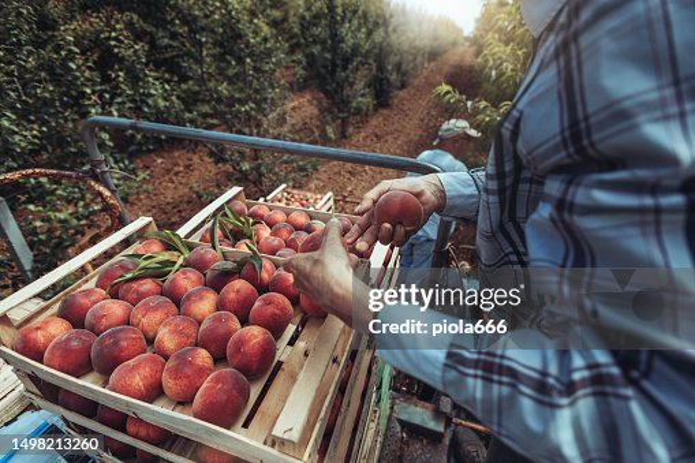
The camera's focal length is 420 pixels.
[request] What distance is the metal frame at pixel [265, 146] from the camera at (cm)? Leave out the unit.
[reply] 118.1
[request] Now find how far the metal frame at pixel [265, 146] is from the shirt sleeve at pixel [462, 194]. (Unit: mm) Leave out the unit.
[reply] 558
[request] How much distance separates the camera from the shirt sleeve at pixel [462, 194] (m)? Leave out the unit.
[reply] 0.983
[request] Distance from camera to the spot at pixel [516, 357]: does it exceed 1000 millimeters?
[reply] no
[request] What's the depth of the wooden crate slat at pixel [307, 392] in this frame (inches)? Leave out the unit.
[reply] 28.4
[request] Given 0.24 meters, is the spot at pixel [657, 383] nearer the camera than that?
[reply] no
